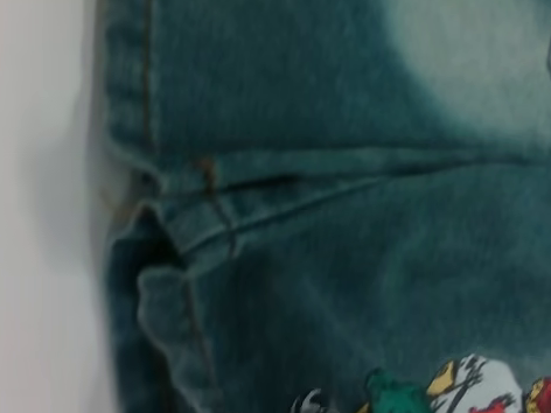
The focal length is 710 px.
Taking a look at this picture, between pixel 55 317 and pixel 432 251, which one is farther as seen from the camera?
pixel 432 251

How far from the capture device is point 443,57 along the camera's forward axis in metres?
0.312

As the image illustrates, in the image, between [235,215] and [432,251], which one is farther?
[432,251]

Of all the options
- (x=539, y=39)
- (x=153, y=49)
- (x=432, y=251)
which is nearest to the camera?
(x=153, y=49)

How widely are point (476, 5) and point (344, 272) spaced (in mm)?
175

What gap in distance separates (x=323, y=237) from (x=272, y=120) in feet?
0.155

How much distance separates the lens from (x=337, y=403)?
0.218m

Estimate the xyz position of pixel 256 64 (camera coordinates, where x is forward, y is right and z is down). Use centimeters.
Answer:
(24.4, -0.7, -4.9)

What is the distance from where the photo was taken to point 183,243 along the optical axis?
0.184 m

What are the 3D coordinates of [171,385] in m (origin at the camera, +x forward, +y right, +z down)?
(0.198, -0.029, 0.049)

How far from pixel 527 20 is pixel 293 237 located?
0.707 ft

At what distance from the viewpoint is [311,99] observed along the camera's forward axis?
257mm

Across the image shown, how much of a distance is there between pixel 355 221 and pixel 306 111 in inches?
2.02

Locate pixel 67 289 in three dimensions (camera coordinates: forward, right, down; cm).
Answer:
(19.1, -5.5, 2.2)

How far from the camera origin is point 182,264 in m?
0.190

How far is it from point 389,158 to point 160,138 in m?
0.079

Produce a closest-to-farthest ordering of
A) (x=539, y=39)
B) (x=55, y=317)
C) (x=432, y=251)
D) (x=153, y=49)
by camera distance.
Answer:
(x=55, y=317) < (x=153, y=49) < (x=432, y=251) < (x=539, y=39)

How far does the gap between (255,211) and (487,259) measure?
0.365ft

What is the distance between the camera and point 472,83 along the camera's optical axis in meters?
0.321

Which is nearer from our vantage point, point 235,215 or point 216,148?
point 235,215

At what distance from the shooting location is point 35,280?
0.187 meters

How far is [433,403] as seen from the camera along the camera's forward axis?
0.861 feet

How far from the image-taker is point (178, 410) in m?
0.198
